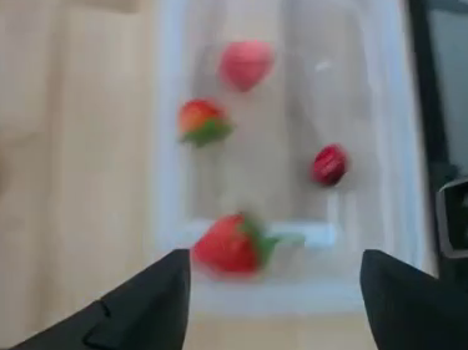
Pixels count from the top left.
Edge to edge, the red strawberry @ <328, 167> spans 2 cm.
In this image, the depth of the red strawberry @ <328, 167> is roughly 22 cm.
